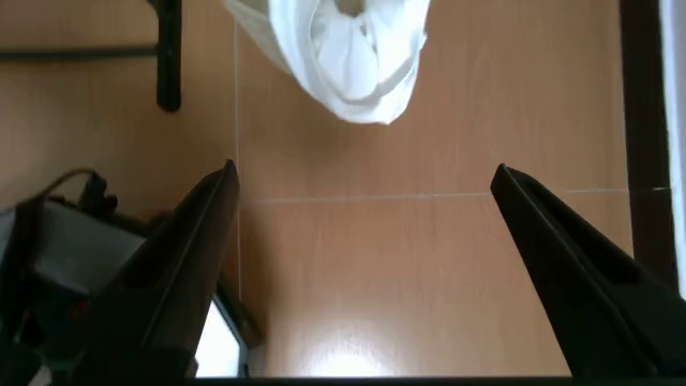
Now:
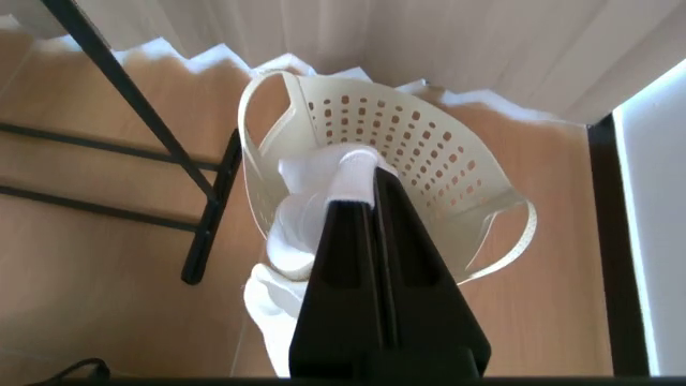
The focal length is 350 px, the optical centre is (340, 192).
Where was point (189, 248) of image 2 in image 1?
[156, 76]
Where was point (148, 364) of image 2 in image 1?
[155, 194]
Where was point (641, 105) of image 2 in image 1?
out of view
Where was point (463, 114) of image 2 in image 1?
out of view
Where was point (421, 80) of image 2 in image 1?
out of view
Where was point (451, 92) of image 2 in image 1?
out of view
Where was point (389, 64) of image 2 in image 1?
out of view
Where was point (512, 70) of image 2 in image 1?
out of view
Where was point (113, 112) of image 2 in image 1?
out of view
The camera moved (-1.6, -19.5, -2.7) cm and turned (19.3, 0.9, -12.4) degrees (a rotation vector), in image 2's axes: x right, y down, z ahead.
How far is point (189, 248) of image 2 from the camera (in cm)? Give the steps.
Same point in image 1: (156, 76)
Lens distortion: small
Corrected for the turn = (156, 76) rotated by (-19.3, -0.9, 12.4) degrees = (177, 162)
Parallax in y = 162 − 248 = -86 px
Pixels from centre = 162 − 192 = -30 px
Depth = (focal length × move down − pixels from centre × move ahead) / parallax = (350 × (-19.5) − (-30) × (-2.7)) / (-86) = (-6825 − 81) / (-86) = -6906 / (-86) = 80.3 cm
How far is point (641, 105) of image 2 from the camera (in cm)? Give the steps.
Same point in image 1: out of view, so can't triangulate
Depth by eye ≈ 78.0 cm
